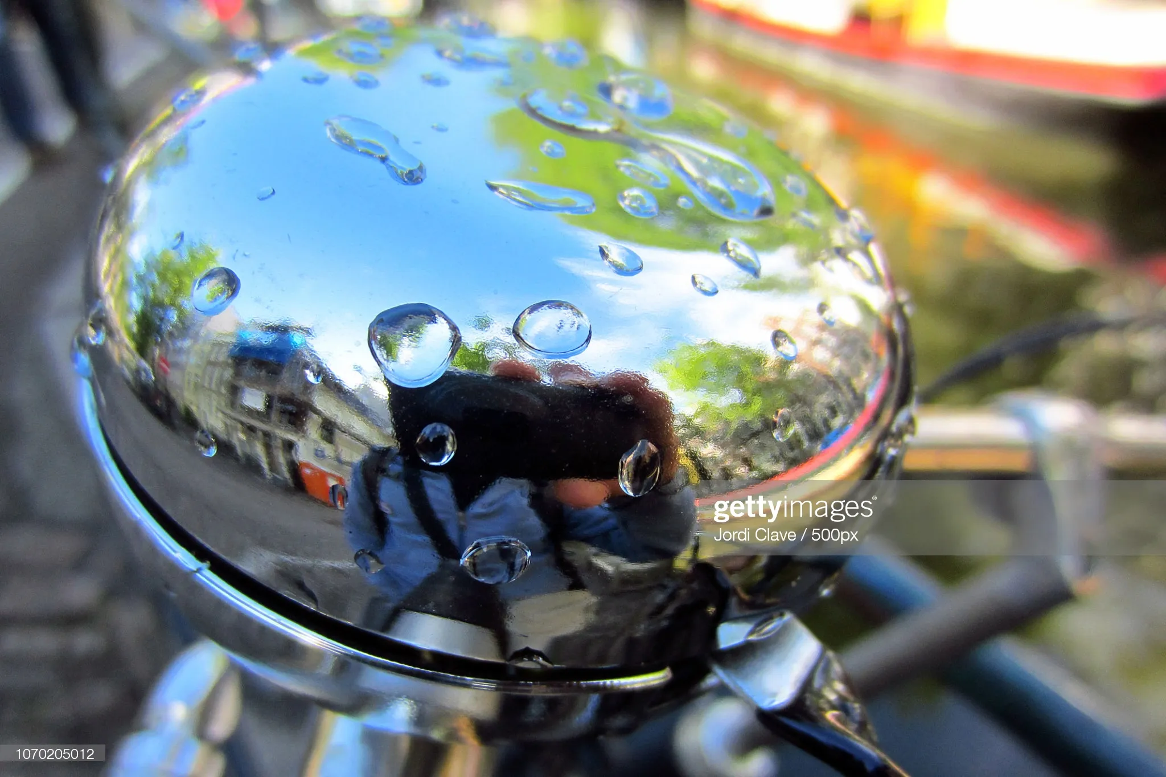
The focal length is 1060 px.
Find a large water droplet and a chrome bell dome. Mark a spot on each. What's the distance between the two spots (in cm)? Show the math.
Large water droplet: at (717, 178), depth ≈ 8.1 cm
Chrome bell dome: at (481, 355), depth ≈ 6.8 cm
Difference in the image plane ≈ 2.2 cm
Depth difference = 8.1 − 6.8 = 1.3 cm
Total distance = √(difference in the image plane² + depth difference²) = √(2.2² + 1.3²) = 2.6 cm
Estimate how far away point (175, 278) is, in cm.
7.2
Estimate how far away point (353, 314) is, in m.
0.068
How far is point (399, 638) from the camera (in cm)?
7.2
